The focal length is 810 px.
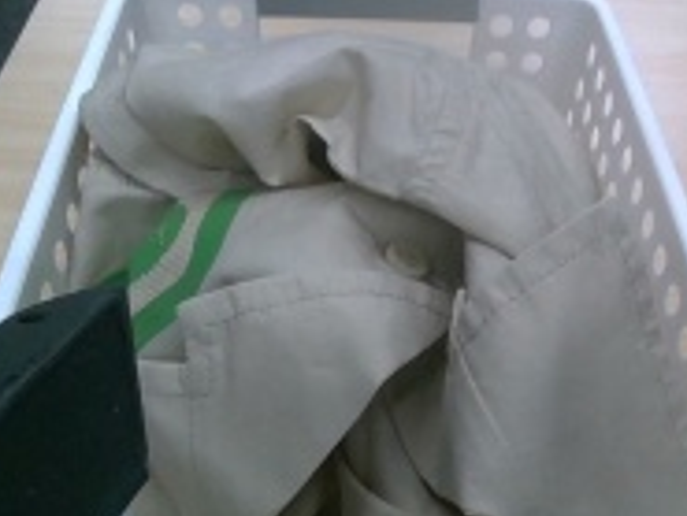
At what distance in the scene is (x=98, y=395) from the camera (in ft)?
0.27

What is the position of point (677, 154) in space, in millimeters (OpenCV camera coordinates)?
(147, -46, 342)

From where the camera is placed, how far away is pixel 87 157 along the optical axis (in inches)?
9.24

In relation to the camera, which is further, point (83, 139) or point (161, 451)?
point (83, 139)

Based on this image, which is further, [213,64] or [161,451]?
[213,64]

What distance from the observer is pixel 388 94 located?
0.17 m

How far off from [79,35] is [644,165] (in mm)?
276

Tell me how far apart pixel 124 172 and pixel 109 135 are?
0.033 feet

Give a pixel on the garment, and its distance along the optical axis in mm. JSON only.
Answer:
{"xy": [388, 376], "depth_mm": 142}

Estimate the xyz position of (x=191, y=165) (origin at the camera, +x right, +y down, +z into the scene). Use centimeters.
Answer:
(-3.7, -2.3, 20.7)

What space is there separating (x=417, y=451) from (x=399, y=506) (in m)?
0.01

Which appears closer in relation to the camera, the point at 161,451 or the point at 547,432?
the point at 547,432

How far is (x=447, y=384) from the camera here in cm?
14.0

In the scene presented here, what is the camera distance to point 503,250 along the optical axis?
6.08 inches

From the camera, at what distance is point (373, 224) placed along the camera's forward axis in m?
0.17

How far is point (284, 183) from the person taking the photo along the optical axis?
18.8 centimetres

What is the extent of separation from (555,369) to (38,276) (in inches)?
5.10

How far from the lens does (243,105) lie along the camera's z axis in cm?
18.2
